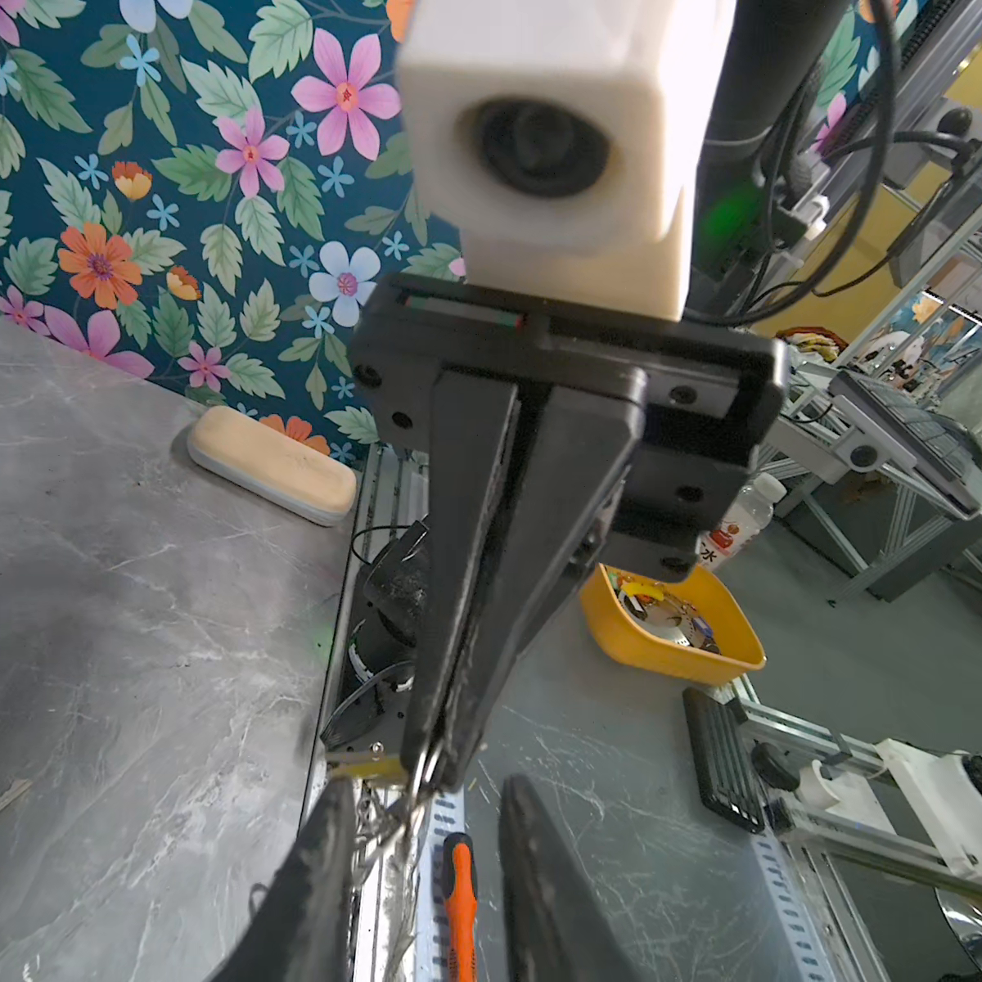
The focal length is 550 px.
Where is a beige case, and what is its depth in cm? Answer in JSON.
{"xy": [273, 465], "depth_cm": 57.0}
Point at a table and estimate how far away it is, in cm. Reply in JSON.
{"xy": [56, 655], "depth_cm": 38.4}
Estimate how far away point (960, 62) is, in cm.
47.1
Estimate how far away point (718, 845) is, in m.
0.539
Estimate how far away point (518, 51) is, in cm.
6.1
